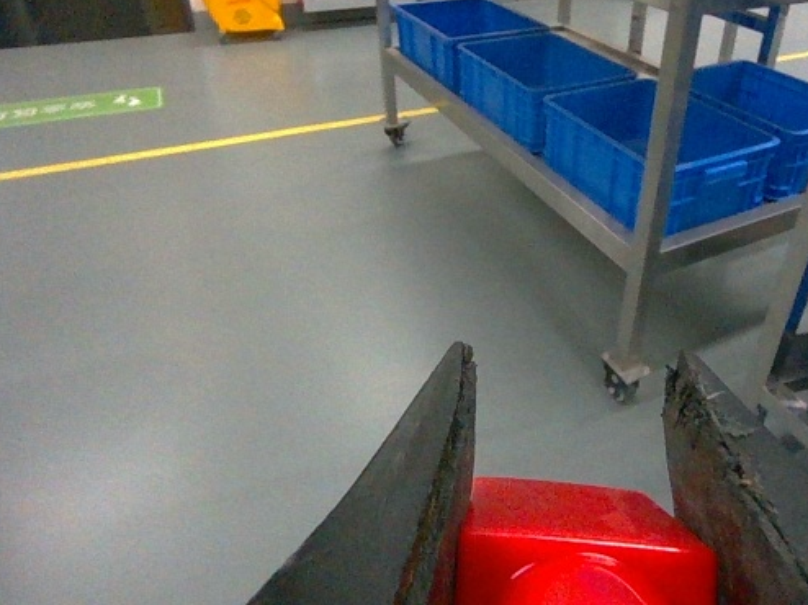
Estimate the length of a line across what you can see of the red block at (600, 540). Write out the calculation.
True size: about 2.9 cm
Edge pixels: (460, 540), (700, 540)
Size in the image = 700 - 460 = 240 px
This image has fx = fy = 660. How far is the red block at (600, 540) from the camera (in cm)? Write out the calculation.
Distance = focal length * true size / size in the image = 660 * 2.9 / 240 = 8.0 cm
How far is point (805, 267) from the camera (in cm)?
98.6
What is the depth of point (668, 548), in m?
0.075
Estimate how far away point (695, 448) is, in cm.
8.6
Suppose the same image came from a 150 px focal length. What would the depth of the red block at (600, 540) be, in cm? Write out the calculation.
Distance = focal length * true size / size in the image = 150 * 2.9 / 240 = 1.8 cm
